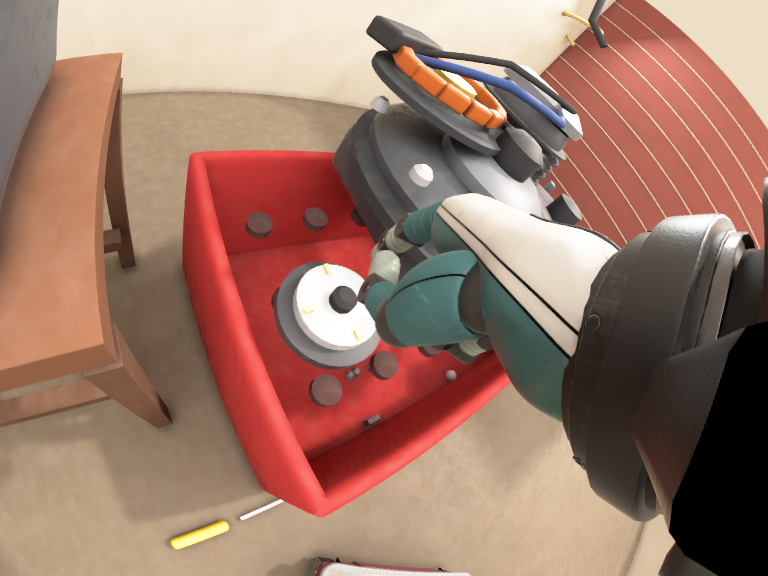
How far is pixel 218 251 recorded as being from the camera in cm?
53.0

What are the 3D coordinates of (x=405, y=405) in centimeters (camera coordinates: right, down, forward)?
(7.6, 41.6, 108.9)

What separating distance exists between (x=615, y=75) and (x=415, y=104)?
9.432 feet

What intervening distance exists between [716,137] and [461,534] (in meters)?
3.199

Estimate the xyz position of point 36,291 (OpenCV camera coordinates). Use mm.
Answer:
(-317, 3, 170)

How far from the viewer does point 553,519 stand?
3.935ft

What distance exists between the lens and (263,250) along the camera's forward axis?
1.088m

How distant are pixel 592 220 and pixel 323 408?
2.722m

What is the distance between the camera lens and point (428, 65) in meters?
0.494

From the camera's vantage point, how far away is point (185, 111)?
4.051ft

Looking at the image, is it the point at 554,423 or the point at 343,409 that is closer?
the point at 343,409

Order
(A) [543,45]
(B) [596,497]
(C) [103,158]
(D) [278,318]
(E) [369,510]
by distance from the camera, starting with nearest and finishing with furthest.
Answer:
1. (C) [103,158]
2. (D) [278,318]
3. (E) [369,510]
4. (B) [596,497]
5. (A) [543,45]

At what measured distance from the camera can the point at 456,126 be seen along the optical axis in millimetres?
505

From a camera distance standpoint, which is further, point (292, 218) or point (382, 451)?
point (292, 218)

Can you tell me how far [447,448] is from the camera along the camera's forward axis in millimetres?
1129

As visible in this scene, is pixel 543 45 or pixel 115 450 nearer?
pixel 115 450

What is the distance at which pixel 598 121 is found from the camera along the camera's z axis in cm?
213.9

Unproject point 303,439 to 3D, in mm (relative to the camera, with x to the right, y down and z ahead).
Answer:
(-236, 444, 853)

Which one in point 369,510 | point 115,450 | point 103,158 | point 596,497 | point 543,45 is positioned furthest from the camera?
point 543,45

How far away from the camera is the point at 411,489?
0.972m

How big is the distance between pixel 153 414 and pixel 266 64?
1.776 metres

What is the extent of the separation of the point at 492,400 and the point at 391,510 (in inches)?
27.94

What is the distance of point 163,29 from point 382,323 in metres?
1.780
